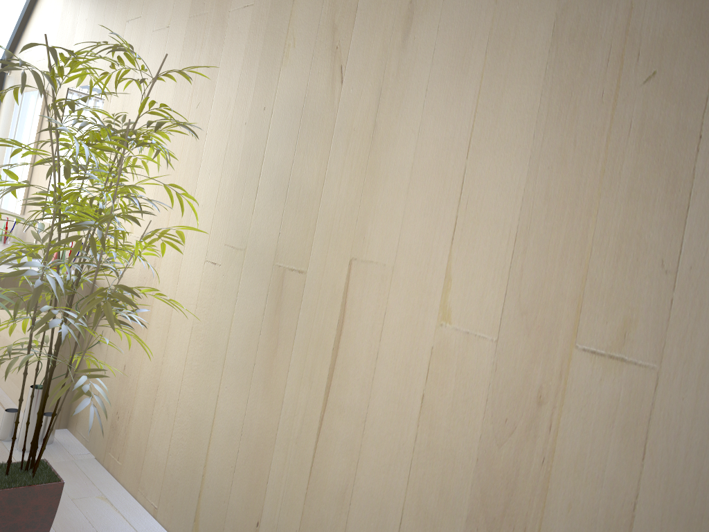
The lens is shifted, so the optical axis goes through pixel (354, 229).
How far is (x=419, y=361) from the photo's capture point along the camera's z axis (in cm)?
161

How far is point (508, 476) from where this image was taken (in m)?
1.39

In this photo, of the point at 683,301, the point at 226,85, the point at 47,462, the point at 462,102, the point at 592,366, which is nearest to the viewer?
the point at 683,301

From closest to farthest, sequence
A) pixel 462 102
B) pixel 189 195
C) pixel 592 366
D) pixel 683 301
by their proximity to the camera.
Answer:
pixel 683 301 → pixel 592 366 → pixel 462 102 → pixel 189 195

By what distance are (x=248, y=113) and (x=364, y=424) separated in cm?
127

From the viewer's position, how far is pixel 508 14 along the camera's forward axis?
5.17ft

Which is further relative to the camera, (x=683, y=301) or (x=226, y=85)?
(x=226, y=85)

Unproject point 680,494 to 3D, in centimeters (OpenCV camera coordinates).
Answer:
(61, 49, 114)

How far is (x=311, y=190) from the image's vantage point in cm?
203

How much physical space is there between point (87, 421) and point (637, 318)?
8.77 ft

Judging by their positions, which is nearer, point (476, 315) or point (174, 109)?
point (476, 315)

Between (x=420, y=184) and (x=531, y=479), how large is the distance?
787mm

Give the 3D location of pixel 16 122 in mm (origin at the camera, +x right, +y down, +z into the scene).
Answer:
(-2513, -794, 4554)

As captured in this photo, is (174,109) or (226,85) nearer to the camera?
(226,85)

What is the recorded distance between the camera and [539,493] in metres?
1.33

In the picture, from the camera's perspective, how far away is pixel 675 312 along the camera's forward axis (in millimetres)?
1191

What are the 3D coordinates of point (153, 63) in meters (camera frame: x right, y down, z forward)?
(-1.00, -0.83, 3.06)

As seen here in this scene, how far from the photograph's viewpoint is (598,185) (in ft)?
4.39

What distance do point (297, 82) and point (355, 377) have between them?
3.46ft

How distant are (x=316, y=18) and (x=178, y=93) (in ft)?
3.14

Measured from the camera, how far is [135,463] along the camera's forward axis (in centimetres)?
260

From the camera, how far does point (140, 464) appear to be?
2568 millimetres

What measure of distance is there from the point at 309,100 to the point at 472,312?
986 millimetres
